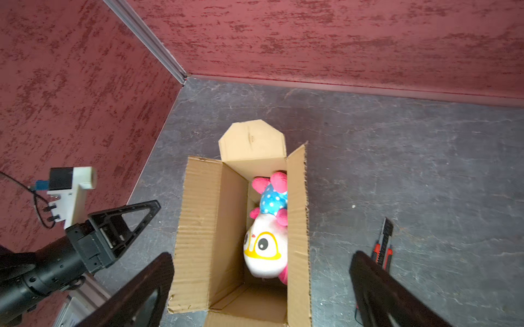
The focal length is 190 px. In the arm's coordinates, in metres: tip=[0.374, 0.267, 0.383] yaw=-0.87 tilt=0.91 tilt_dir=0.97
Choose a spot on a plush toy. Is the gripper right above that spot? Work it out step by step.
Plush toy: pixel (263, 246)
Going straight down, the gripper lands at: (298, 249)
Gap right in the picture: about -0.076 m
Gap up in the picture: about 0.003 m
Picture right, in the arm's axes = (cos(yaw), sin(yaw)) = (cos(-0.87), sin(-0.87)) = (0.645, -0.764)
Picture up, in the arm's axes = (-sin(yaw), cos(yaw)) = (0.764, 0.645)
Move = gap right * picture right + gap up * picture up = -0.076 * (0.645, -0.764) + 0.003 * (0.764, 0.645) = (-0.047, 0.060) m
Goal = tip + move = (0.374, 0.267) + (-0.047, 0.060) = (0.327, 0.327) m
Length of the move = sqrt((-0.047)^2 + 0.060^2) = 0.076 m
Lined up (within 0.02 m)? 0.076 >= 0.02, so no
